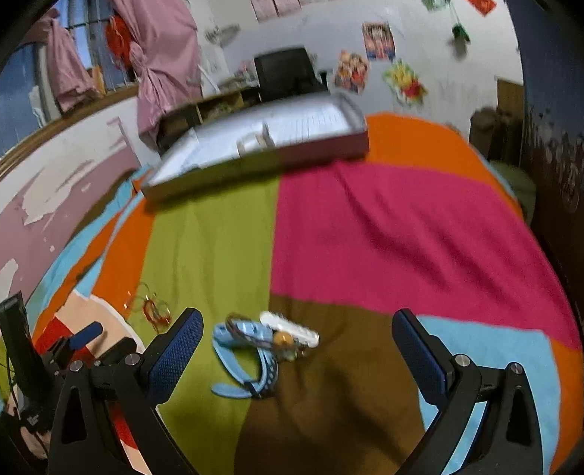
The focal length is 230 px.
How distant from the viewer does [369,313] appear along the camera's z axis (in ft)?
0.603

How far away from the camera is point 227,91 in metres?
1.179

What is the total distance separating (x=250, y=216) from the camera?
0.261 metres

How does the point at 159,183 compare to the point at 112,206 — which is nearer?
the point at 159,183

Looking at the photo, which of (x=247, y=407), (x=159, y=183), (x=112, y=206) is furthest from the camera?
(x=112, y=206)

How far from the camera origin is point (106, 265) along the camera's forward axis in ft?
1.051

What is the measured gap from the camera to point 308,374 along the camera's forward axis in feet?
0.531

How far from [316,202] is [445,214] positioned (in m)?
0.138

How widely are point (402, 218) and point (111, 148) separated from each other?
1.277m

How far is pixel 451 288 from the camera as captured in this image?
169 millimetres

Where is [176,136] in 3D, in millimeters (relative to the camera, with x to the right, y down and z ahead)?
(-633, -555, 1054)

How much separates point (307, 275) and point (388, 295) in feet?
0.261

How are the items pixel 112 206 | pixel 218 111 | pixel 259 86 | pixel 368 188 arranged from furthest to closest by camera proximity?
pixel 259 86 > pixel 218 111 > pixel 112 206 > pixel 368 188

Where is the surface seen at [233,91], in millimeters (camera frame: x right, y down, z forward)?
(-382, -957, 1244)

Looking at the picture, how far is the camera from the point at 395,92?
1505mm

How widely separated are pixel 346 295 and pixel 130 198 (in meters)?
0.977

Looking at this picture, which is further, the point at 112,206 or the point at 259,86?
the point at 259,86

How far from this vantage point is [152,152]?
1.097 m

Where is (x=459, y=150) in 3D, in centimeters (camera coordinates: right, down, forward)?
(23.9, -12.7, 24.6)

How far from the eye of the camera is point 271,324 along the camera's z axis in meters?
0.177

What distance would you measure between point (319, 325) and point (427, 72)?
2122 mm

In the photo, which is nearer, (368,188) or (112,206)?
(368,188)

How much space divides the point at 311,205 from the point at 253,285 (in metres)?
0.103
